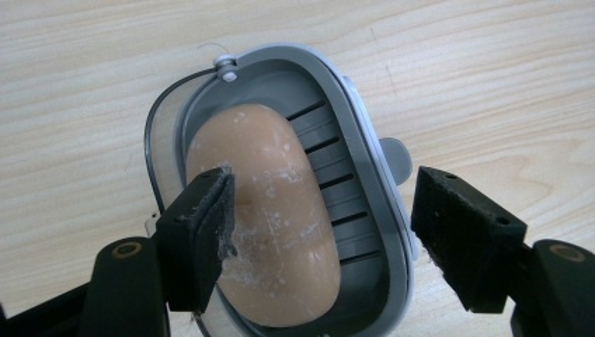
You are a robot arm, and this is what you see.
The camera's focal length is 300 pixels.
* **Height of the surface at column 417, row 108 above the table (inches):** 0
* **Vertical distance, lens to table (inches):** 7
